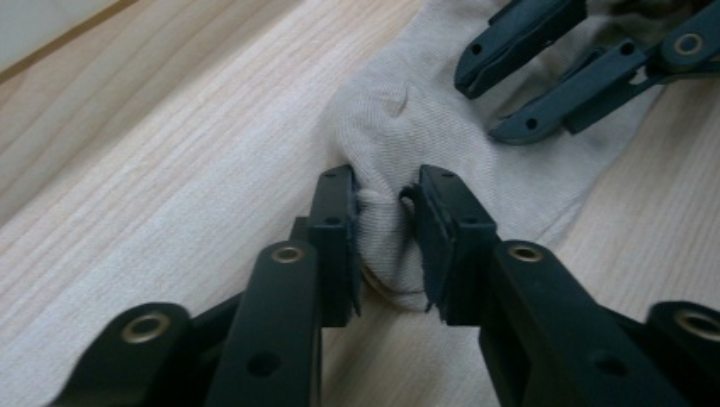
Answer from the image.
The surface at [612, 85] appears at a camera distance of 10 cm.
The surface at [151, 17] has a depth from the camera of 13 cm.
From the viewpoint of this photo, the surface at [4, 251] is 10 cm away.
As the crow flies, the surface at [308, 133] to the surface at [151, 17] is 7 cm.
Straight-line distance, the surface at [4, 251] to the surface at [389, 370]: 11 cm.
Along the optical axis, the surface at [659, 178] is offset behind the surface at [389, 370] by 3 cm.
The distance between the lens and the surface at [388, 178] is 10 cm.
